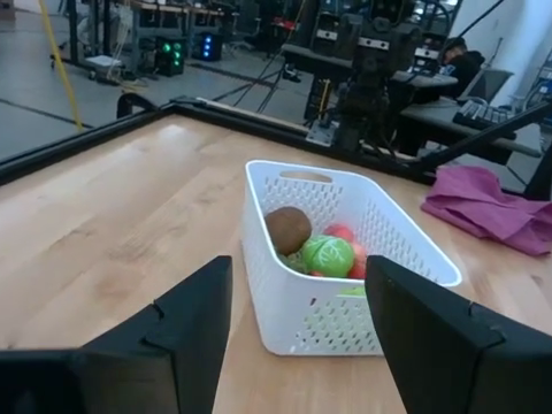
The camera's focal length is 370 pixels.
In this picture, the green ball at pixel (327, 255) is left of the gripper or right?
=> Right
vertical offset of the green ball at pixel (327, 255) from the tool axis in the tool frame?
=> Down: 10.3 cm
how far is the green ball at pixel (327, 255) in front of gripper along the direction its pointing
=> 21.6 cm
